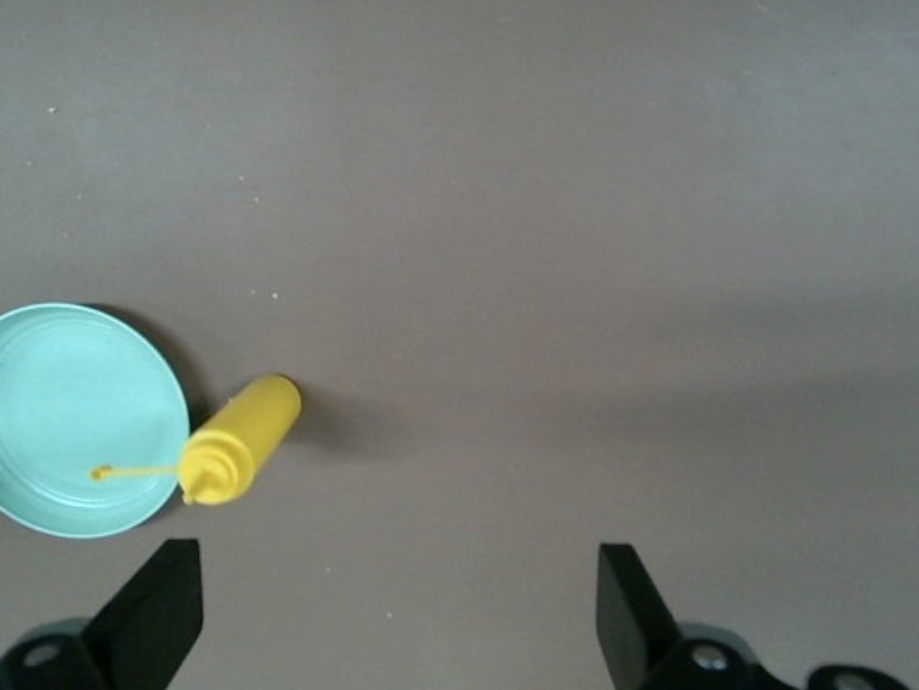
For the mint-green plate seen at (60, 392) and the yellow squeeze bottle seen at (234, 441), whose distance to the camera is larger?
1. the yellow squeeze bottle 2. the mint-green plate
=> 2. the mint-green plate
